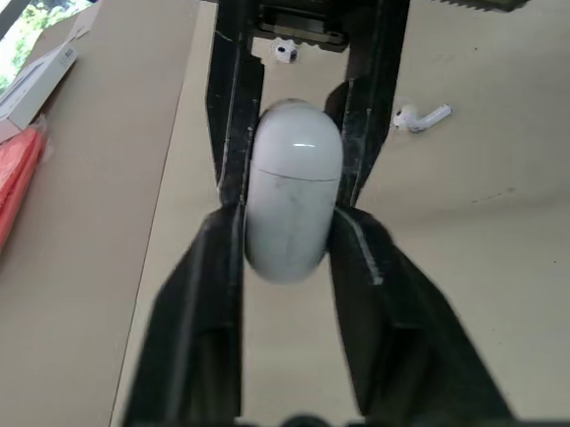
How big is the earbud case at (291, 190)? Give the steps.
True size ≈ 4.2 cm
Endpoints: (277, 283), (306, 102)
Size in the image = √((306 - 277)² + (283 - 102)²) = 183 px
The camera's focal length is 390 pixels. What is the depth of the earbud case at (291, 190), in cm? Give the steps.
Depth = focal length · true size / size in the image = 390 · 4.2 / 183 = 9.0 cm
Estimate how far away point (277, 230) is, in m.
0.085
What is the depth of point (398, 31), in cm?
10.6
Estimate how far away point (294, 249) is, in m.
0.086
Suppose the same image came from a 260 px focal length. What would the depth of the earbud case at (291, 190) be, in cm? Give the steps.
Depth = focal length · true size / size in the image = 260 · 4.2 / 183 = 6.0 cm
